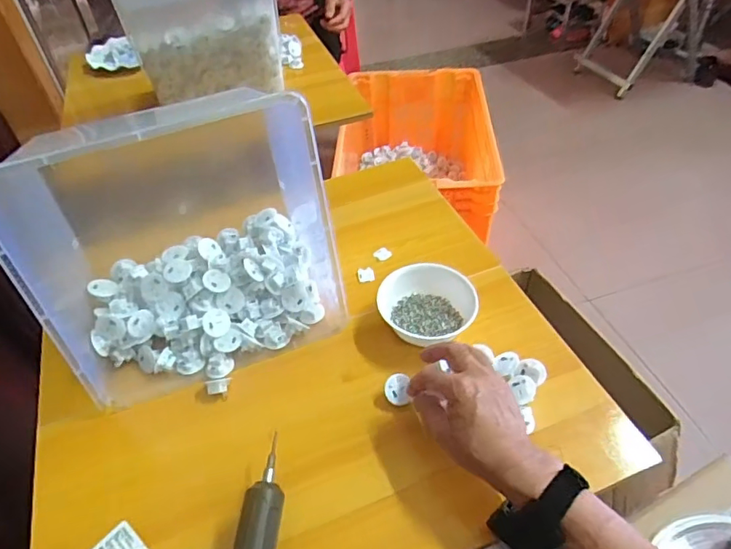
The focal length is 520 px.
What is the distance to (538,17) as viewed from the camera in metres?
2.05

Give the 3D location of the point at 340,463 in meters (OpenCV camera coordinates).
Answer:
(-0.026, 0.196, 0.538)

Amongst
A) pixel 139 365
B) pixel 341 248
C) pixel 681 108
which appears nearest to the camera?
pixel 139 365

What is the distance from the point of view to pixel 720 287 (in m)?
1.39

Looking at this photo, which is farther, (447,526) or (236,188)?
(236,188)

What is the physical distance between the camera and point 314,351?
620mm

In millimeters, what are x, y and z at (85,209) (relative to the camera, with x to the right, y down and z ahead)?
(-325, -75, 602)

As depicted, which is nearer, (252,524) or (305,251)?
(252,524)

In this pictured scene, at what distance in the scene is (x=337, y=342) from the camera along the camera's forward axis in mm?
625

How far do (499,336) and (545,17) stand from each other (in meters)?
1.83

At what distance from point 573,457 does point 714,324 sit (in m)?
1.15

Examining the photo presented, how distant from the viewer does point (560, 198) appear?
2014mm

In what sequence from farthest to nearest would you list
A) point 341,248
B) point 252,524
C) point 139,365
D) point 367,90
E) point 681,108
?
point 681,108
point 367,90
point 341,248
point 139,365
point 252,524

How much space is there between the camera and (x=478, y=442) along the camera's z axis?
44.4 cm

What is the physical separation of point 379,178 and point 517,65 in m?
1.33

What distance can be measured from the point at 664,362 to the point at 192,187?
1446 millimetres

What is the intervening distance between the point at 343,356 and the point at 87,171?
354 millimetres

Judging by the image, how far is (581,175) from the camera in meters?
1.99

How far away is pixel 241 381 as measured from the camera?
597mm

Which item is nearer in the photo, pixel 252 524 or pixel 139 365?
pixel 252 524

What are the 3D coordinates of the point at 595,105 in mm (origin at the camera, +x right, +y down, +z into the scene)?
(835, -612, 1884)

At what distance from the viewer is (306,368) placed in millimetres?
607

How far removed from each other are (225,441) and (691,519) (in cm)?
58.8
